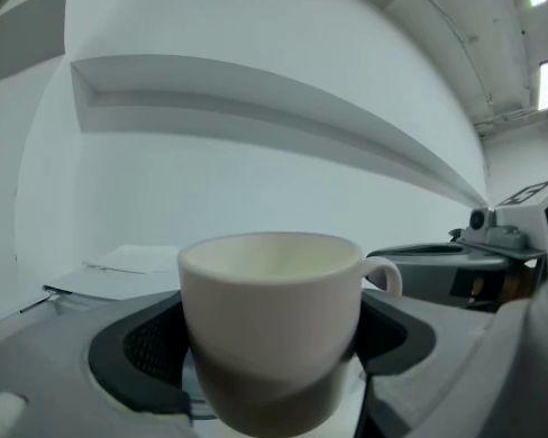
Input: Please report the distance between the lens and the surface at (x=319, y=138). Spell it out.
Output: Sixty centimetres
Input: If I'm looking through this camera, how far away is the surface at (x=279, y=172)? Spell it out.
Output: Fifty-five centimetres
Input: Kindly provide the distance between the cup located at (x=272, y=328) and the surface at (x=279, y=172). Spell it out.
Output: Fifty-three centimetres
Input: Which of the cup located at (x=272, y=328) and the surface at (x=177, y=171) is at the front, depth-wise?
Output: The cup located at (x=272, y=328)
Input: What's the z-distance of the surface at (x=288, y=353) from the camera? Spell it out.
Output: Five centimetres
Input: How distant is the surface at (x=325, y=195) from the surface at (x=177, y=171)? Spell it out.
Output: Fifty centimetres
